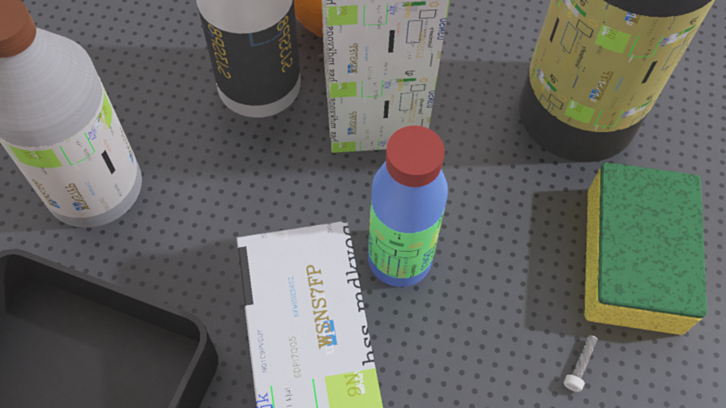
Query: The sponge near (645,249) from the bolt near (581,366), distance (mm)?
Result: 83 mm
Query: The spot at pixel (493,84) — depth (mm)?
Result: 607 mm
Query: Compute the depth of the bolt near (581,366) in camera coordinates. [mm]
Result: 500 mm
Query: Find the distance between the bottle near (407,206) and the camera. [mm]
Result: 438 mm
